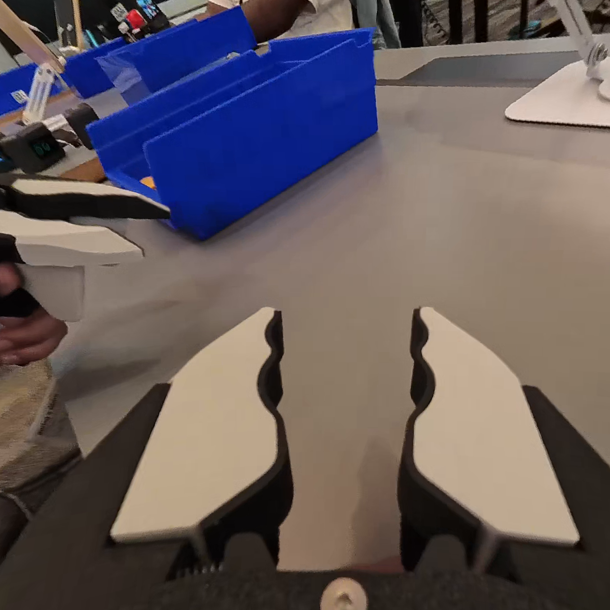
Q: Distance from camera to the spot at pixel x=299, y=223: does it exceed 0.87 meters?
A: No
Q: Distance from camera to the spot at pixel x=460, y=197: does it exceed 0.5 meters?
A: No
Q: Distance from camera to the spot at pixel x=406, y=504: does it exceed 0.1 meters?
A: No
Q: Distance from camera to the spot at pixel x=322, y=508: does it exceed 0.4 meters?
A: No
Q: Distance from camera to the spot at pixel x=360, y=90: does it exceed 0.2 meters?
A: Yes
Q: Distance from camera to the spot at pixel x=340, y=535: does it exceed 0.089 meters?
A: Yes
